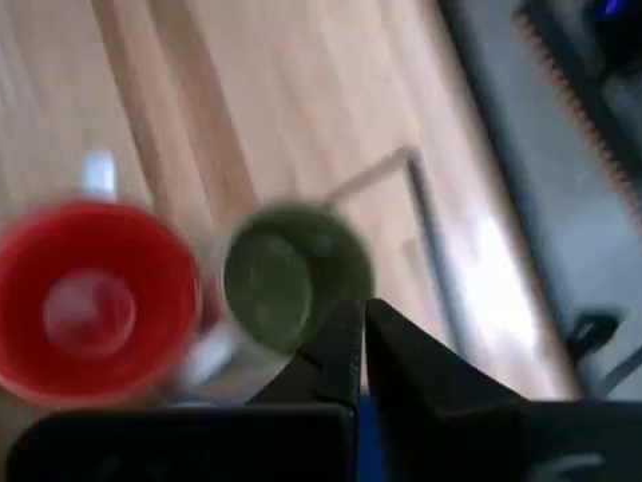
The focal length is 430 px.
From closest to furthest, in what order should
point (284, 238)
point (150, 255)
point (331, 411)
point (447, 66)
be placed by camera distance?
1. point (331, 411)
2. point (150, 255)
3. point (284, 238)
4. point (447, 66)

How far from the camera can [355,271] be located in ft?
0.851

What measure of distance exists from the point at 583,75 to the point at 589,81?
4.8 centimetres

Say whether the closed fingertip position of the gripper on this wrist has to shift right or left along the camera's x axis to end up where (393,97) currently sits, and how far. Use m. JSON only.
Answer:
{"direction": "right", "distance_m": 0.073}

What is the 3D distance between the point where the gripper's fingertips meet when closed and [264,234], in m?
0.160

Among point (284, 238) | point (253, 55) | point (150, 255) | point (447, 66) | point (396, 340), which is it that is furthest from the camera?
point (447, 66)

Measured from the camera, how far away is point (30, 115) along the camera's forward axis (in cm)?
32.0

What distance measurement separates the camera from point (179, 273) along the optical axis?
20.4 centimetres

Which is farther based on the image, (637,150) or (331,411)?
(637,150)

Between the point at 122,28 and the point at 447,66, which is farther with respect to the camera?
the point at 447,66

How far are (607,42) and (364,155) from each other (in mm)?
2845

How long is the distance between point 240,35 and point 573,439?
0.457m

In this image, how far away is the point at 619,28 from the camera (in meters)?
2.473

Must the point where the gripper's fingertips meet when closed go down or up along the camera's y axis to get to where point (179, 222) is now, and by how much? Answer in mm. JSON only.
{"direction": "up", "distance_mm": 33}

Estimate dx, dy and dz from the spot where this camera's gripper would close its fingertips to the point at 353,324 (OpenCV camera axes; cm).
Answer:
(-0.5, -0.2, -2.2)

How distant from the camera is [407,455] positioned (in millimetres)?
71

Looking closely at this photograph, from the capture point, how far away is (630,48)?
250.9 cm

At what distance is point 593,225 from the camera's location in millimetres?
2200

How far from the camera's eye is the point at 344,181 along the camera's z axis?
1.447ft

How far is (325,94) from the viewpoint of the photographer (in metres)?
0.456

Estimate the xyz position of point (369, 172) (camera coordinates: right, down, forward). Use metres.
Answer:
(0.052, -0.073, 0.459)

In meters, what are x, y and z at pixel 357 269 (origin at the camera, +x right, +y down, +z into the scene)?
(0.022, 0.017, 0.259)

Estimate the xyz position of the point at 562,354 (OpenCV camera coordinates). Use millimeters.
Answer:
(301, 141, 532)

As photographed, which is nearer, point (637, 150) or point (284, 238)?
point (284, 238)

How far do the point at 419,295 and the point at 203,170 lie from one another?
24.7 cm

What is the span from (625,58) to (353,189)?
115.39 inches

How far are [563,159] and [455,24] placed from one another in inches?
77.00
